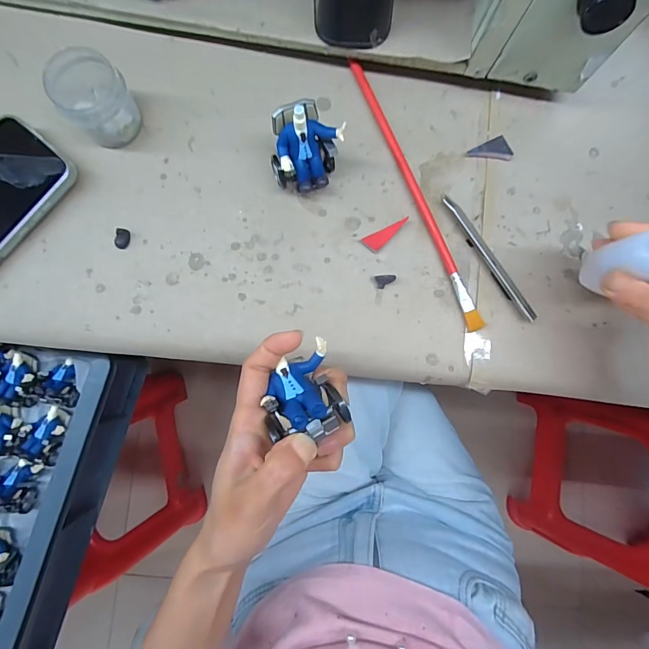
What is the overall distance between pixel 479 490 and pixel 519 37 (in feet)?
1.450

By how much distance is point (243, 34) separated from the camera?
1.026 ft

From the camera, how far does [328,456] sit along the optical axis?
0.787 ft

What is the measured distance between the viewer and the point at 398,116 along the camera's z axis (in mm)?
329

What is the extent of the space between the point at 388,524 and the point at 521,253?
0.291 meters

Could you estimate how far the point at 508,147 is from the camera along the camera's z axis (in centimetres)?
32.3

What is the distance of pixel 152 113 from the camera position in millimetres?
326

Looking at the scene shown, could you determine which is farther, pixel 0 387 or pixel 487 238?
pixel 0 387

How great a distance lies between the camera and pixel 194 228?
31.2cm

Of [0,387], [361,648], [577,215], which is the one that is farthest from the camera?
[0,387]

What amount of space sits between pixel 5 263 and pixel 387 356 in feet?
1.040

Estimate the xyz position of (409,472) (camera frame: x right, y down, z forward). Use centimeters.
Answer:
(9.9, 17.3, 43.4)

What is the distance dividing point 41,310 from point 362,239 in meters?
0.265

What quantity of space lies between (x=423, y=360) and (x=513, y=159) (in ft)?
0.632

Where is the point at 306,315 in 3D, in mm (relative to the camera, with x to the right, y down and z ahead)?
(-15, -7, 305)

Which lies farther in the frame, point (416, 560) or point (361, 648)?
point (416, 560)

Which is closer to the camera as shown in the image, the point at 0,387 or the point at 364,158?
the point at 364,158

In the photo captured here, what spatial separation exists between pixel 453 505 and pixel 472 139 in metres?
0.373

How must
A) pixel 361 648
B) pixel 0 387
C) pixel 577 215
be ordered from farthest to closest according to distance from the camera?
pixel 0 387 → pixel 577 215 → pixel 361 648

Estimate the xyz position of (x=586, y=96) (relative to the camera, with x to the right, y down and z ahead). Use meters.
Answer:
(0.237, -0.206, 0.337)

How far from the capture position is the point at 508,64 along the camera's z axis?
303 mm

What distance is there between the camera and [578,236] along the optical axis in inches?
12.70

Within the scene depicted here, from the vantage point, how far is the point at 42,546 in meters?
0.383
